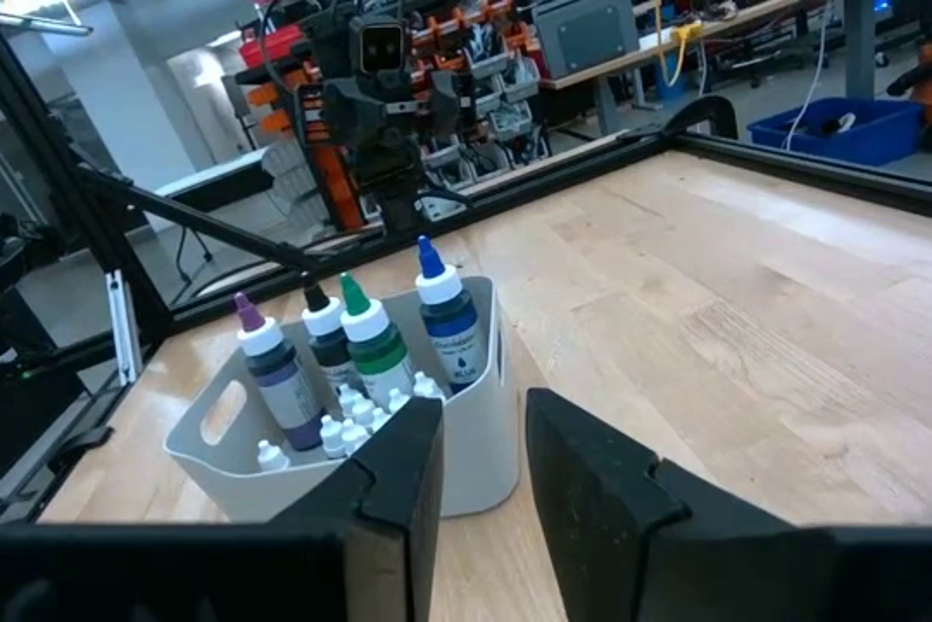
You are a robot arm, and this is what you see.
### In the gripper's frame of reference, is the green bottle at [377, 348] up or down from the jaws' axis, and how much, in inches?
3.2 inches down.

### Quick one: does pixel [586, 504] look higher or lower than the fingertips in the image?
Lower.

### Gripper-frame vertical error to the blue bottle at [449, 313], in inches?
2.5 inches down.

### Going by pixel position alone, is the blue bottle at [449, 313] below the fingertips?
No.

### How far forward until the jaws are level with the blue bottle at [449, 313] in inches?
8.6 inches.

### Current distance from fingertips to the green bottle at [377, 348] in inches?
8.9 inches.

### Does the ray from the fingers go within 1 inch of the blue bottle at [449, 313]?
No.

